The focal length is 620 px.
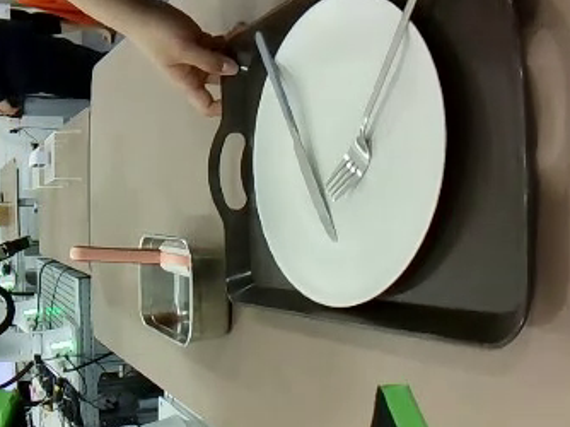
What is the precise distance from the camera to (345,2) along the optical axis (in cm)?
48.6

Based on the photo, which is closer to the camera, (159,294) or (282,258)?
(282,258)

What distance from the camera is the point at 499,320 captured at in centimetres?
38.6

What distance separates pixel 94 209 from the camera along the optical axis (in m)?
1.251

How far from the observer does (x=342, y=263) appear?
1.676ft

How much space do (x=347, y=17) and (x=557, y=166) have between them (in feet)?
0.727

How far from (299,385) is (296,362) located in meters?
0.023

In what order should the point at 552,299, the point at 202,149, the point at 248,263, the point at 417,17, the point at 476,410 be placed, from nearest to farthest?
the point at 552,299, the point at 476,410, the point at 417,17, the point at 248,263, the point at 202,149

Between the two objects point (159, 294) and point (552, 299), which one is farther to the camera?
point (159, 294)

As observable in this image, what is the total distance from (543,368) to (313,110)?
0.299m

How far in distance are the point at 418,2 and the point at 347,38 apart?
7.2cm

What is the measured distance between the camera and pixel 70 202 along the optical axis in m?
2.282

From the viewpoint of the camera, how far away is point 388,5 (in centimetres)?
44.5

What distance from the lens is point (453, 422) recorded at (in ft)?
1.386

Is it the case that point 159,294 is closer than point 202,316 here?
No

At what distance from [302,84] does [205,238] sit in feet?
0.969

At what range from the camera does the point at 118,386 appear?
2.346 meters

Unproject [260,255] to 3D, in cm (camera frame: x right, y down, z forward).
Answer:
(-2.6, 4.4, 65.0)

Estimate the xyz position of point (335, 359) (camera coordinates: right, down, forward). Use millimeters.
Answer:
(47, 130, 546)

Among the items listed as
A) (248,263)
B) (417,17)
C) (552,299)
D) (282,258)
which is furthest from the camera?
(248,263)

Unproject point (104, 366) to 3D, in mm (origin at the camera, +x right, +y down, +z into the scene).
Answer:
(-682, 585, 2244)

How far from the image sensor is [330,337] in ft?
1.825
